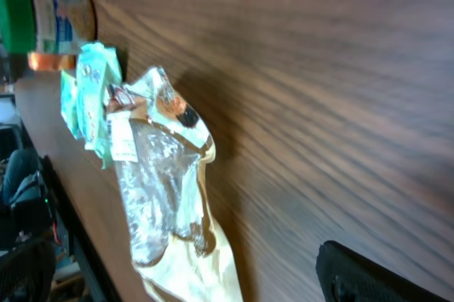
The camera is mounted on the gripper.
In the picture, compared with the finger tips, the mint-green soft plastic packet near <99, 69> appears higher.
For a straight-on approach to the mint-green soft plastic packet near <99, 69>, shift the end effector 87 mm to the left and 33 mm up.
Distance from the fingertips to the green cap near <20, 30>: 272 mm.
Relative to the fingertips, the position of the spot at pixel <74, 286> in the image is lower.
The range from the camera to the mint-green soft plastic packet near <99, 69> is 270 mm.
